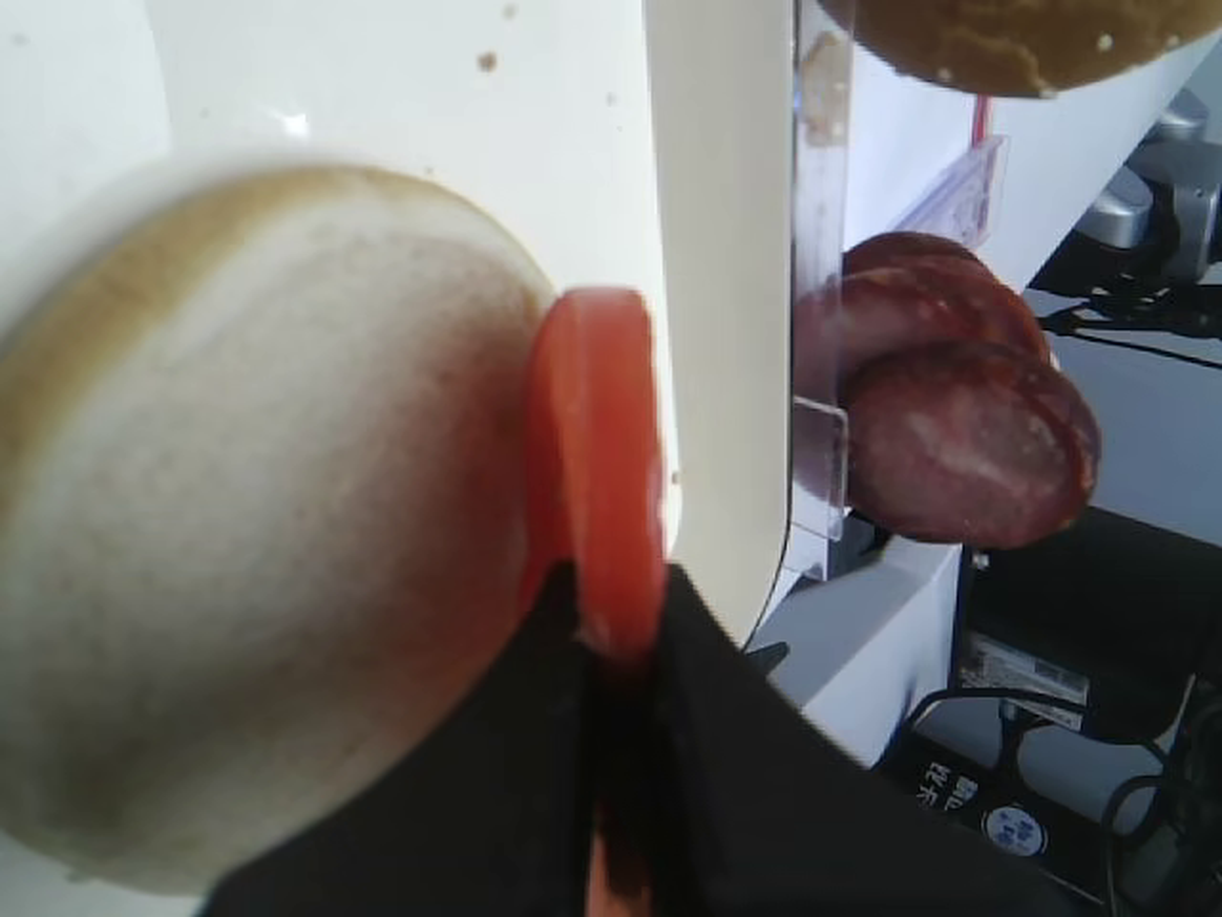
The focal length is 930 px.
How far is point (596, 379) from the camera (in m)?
0.096
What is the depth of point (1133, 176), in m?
0.829
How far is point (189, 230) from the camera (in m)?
0.096
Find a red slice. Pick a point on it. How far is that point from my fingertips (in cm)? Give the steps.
Where the fingertips would meet: pixel (620, 630), depth ≈ 12.1 cm
Red slice: pixel (592, 402), depth ≈ 9.5 cm
Ahead = object depth − fingertip depth = 9.5 − 12.1 = -2.6 cm
Right of the fingertips ≈ -0.3 cm
Down from the fingertips ≈ -2.9 cm
Total distance = √(ahead² + right² + down²) = √((-2.6)² + (-0.3)² + (-2.9)²) = 3.9 cm
